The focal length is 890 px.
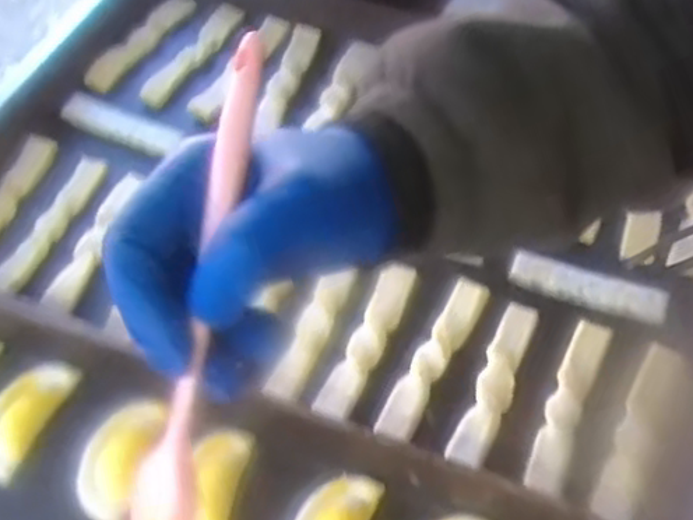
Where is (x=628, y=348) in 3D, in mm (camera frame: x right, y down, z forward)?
(198, 62, 623)

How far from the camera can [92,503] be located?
22.21 inches

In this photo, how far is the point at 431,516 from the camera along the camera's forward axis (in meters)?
0.562

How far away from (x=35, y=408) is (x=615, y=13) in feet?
1.436

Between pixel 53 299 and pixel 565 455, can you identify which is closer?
pixel 565 455

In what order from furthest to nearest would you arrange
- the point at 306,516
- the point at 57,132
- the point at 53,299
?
the point at 57,132 → the point at 53,299 → the point at 306,516

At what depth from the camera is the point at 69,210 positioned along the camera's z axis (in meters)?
0.716

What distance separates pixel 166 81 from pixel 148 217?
0.504 meters

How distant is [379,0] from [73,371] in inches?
16.88

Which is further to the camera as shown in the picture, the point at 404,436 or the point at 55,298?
the point at 55,298

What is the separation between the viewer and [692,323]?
2.059 ft

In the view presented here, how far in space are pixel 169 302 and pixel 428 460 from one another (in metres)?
0.308

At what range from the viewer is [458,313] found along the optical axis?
2.112 feet

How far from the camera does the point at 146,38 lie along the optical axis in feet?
2.681

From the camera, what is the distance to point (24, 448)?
0.595 metres

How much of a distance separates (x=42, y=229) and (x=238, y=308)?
1.419ft

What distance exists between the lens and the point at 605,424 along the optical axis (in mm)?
593

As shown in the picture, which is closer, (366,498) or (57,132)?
(366,498)

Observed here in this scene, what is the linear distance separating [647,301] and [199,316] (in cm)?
42.9

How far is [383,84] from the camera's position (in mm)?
379

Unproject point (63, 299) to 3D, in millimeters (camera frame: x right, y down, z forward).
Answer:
(-215, 30, 688)

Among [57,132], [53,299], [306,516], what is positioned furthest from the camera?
[57,132]

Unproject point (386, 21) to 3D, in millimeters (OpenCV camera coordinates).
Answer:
(37, -221, 829)
